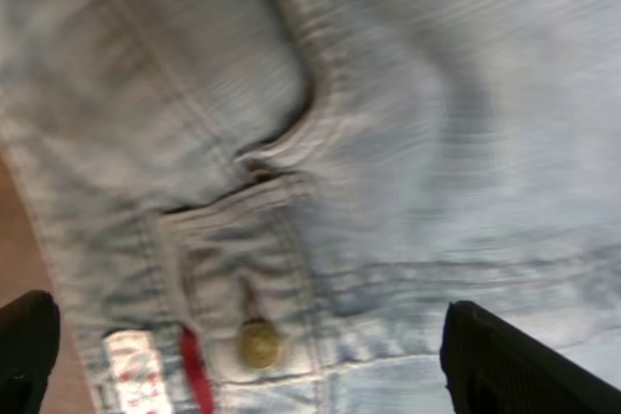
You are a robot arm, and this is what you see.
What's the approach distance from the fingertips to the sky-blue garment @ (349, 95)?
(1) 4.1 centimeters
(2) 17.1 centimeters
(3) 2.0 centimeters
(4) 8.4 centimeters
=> (4)
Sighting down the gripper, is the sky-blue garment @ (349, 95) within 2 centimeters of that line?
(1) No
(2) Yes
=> (1)
